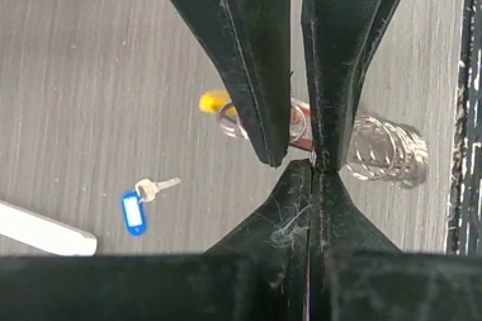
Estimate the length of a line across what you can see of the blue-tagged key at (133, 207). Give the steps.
True size ≈ 4.8 cm
Opposite edges: (131, 190), (137, 234)
Apparent size = √((137 - 131)² + (234 - 190)²) = 44 px
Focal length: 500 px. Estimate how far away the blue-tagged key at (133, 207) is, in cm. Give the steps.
Depth = focal length · true size / apparent size = 500 · 4.8 / 44 = 54.5 cm
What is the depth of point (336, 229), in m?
0.091
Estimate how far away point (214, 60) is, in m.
0.107
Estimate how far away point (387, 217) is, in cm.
50.6
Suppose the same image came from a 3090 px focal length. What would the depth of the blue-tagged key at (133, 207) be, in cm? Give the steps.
Depth = focal length · true size / apparent size = 3090 · 4.8 / 44 = 337.1 cm
